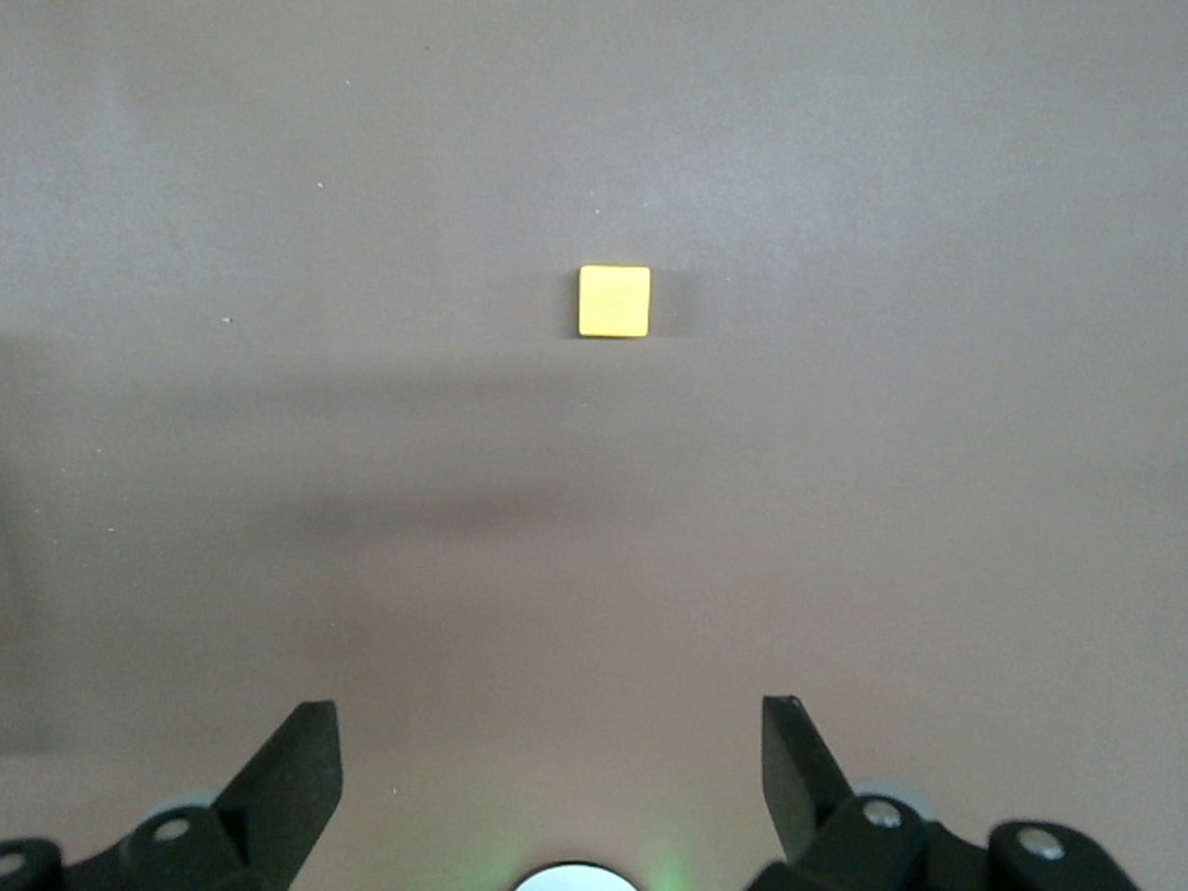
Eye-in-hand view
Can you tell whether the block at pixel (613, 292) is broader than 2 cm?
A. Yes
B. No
A. Yes
